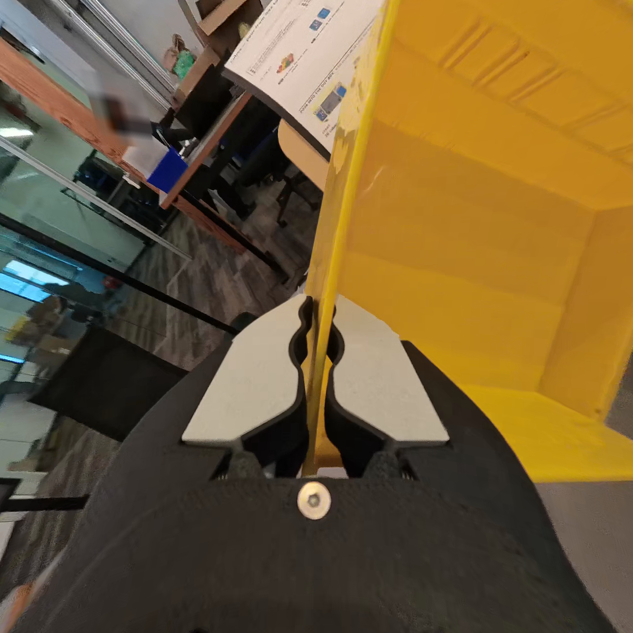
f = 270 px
Prompt: Looking at this photo, what's the depth of the point at x=387, y=380? Answer in a sentence.
Response: From the viewpoint of this photo, the point at x=387, y=380 is 0.08 meters away.

Prompt: Figure out the depth difference between the point at x=211, y=60 and the closer point at x=566, y=199
Answer in a sentence.
Response: The additional distance from the camera to the point at x=211, y=60, beyond the point at x=566, y=199, is 1.25 meters.

Prompt: Is the point at x=90, y=309 nearer the camera than the point at x=15, y=213, or is it the reverse? Answer in a sentence.
Response: Looking at the point at x=90, y=309 and the point at x=15, y=213, what sits nearer the lens is the point at x=15, y=213.

Prompt: What is the distance between the camera and the point at x=197, y=320? Answer in a sentence.
Response: From where the picture was taken, the point at x=197, y=320 is about 2.81 meters away.

Prompt: How far off is the point at x=43, y=427 from whoever took this picture? Answer in a sentence.
Response: The camera depth at the point at x=43, y=427 is 4.19 meters.

Prompt: Between the point at x=90, y=309 and the point at x=197, y=320, what's the distance? Answer in a sentence.
Response: The real-world distance between the point at x=90, y=309 and the point at x=197, y=320 is approximately 3.60 meters.

Prompt: What is the distance between the point at x=15, y=213 and the point at x=211, y=60, measured point to point? Answer in a sentence.
Response: A straight line from the point at x=15, y=213 to the point at x=211, y=60 would be 4.09 meters long.

